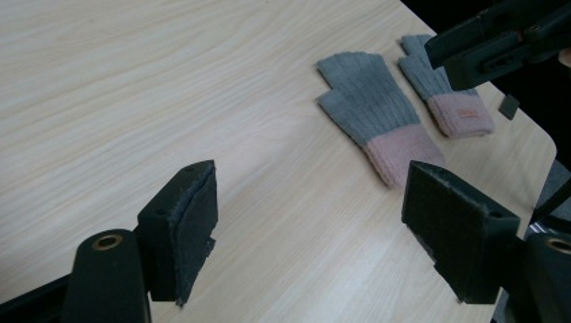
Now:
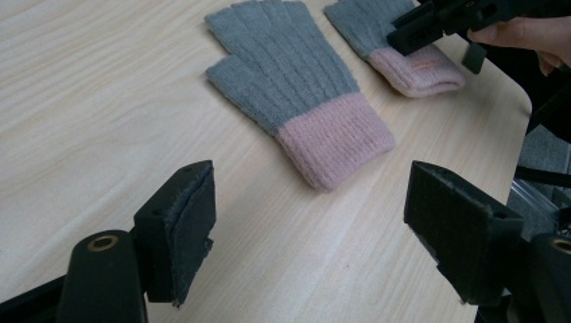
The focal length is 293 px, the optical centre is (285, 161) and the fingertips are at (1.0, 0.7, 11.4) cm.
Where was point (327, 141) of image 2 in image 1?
[399, 154]
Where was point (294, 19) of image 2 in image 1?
[375, 67]
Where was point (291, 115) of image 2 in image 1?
[375, 134]
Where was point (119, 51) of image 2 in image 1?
[263, 79]
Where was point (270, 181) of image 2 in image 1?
[357, 177]
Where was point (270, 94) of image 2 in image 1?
[360, 118]
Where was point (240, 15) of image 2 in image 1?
[339, 62]
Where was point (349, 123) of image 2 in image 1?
[414, 144]
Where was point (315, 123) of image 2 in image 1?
[391, 141]
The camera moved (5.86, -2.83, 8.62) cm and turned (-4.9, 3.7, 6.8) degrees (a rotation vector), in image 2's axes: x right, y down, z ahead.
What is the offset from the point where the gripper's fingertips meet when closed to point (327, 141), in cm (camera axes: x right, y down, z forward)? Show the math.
Match in image 1: (399, 154)
Lens distortion: small
With the camera's turn undone = (399, 154) rotated by (4.9, -3.7, -6.8) degrees = (375, 117)
Disparity in x = 375 − 327 = 48 px
Pixels from centre = 375 − 285 = 90 px
Depth = (focal length × move right − pixels from centre × move ahead) / disparity = (293 × 5.86 − 90 × 8.62) / 48 = (1716.98 − 775.8) / 48 = 941.18 / 48 = 19.6 cm
Right of the camera = (x − centre x) × depth / focal length = (327 − 285) × 19.6 / 293 = 2.8 cm
Down from the camera = (y − centre y) × depth / focal length = (141 − 161) × 19.6 / 293 = -1.3 cm
Offset = (right, down, depth) − fingertips = (2.8, -1.3, 19.6) − (1.0, 0.7, 11.4) = (1.8, -2.0, 8.2) cm
Between the fingers? no
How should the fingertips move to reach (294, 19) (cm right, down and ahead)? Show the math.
Match in image 1: (375, 67)
Lens distortion: small
With the camera's turn undone = (375, 67) rotated by (4.9, -3.7, -6.8) degrees = (344, 31)
Disparity in x = 344 − 294 = 50 px
Pixels from centre = 344 − 285 = 59 px
Depth = (focal length × move right − pixels from centre × move ahead) / disparity = (293 × 5.86 − 59 × 8.62) / 50 = (1716.98 − 508.58) / 50 = 1208.4 / 50 = 24.2 cm
Right of the camera = (x − centre x) × depth / focal length = (294 − 285) × 24.2 / 293 = 0.7 cm
Down from the camera = (y − centre y) × depth / focal length = (19 − 161) × 24.2 / 293 = -11.7 cm
Offset = (right, down, depth) − fingertips = (0.7, -11.7, 24.2) − (1.0, 0.7, 11.4) = (-0.3, -12.4, 12.8) cm
Between the fingers? no
